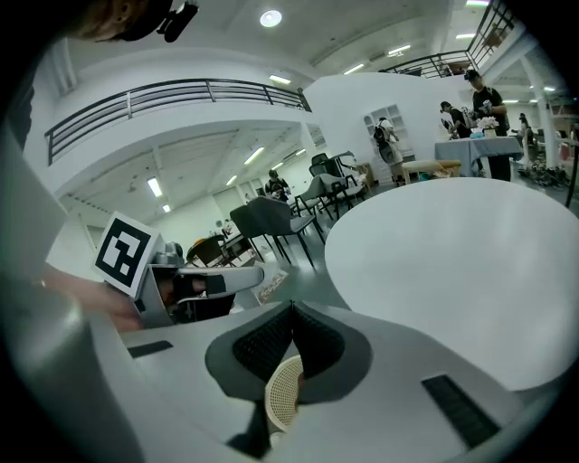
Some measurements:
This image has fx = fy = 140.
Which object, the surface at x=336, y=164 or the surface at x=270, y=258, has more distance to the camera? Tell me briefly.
The surface at x=336, y=164 is the farther one.
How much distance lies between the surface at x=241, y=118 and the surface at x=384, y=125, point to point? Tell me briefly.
It comes to 9.8 feet.
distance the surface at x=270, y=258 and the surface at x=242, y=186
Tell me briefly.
They're about 15.6 feet apart.
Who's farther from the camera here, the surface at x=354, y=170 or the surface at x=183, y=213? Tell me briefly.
The surface at x=183, y=213.
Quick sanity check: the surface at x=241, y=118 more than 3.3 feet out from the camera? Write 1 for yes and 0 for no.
1
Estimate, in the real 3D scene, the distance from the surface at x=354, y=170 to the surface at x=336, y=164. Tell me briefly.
About 1.5 feet, straight-line.
